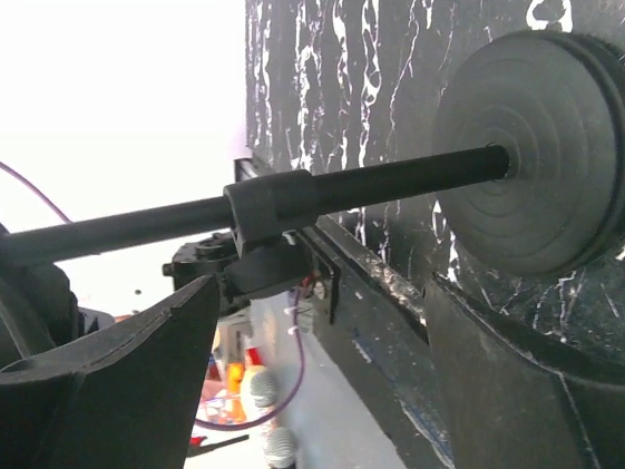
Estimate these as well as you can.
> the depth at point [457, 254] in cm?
approx. 27.0 cm
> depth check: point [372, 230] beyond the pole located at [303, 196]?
yes
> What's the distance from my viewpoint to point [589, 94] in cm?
approx. 16.0 cm
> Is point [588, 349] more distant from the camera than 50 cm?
no
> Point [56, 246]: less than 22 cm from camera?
yes
